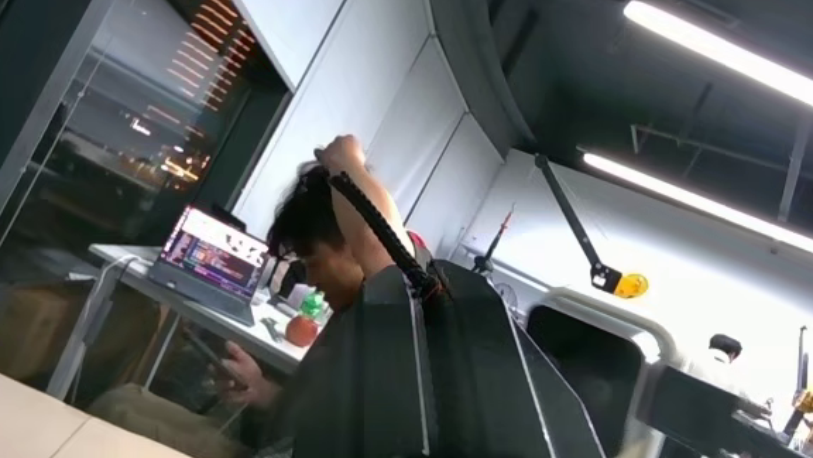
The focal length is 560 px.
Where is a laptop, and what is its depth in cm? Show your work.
Position in the image: (216, 262)
Edges: (166, 239), (257, 284)
Size in pixels = sqrt((257 - 166)^2 + (284 - 239)^2) = 102 px
Actual size: about 28.0 cm
Depth = focal length * actual size / size in pixels = 560 * 28.0 / 102 = 153.7 cm
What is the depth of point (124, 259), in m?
1.406
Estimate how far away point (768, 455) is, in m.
0.170
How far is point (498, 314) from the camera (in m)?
0.076
